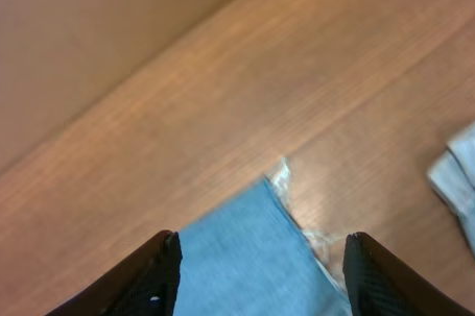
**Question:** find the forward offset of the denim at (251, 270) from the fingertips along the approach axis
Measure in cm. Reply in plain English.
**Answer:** The gripper's remaining advance to be level with the denim at (251, 270) is 12.8 centimetres.

